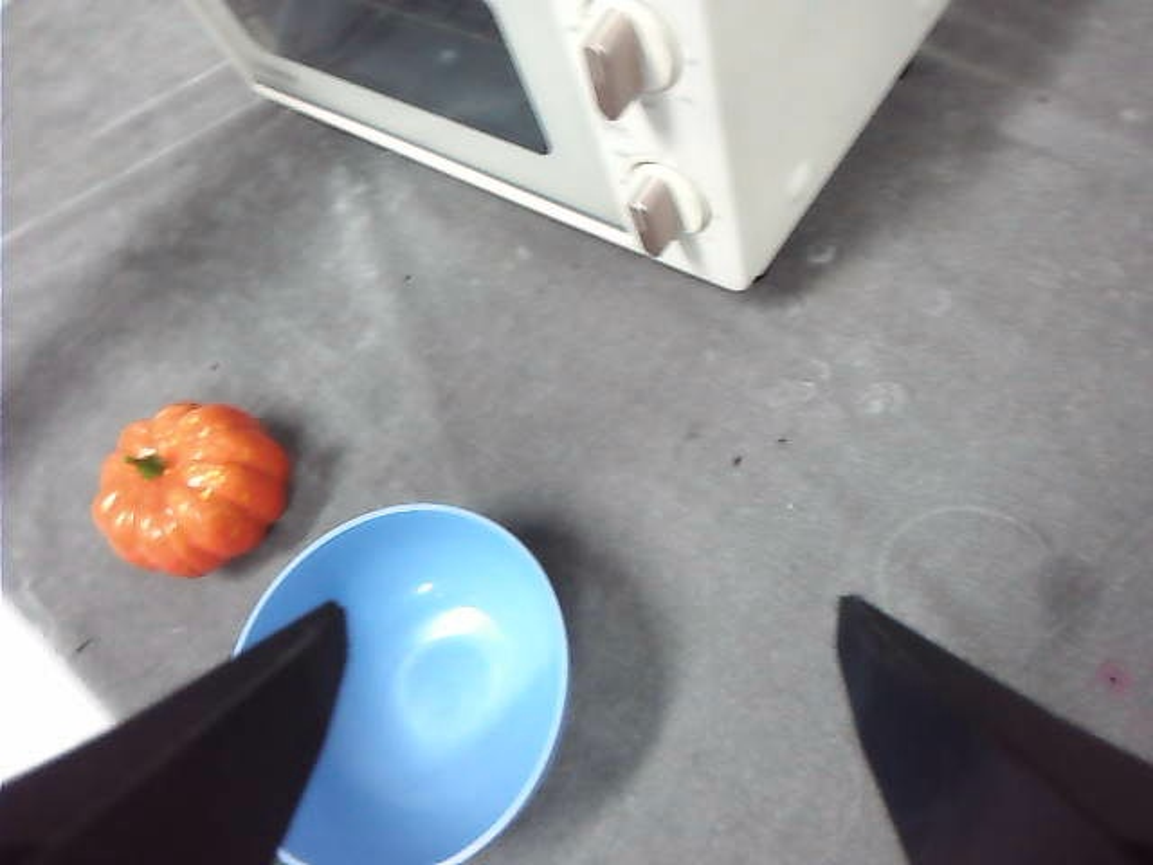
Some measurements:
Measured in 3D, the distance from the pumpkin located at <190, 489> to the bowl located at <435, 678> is 14.0 cm.
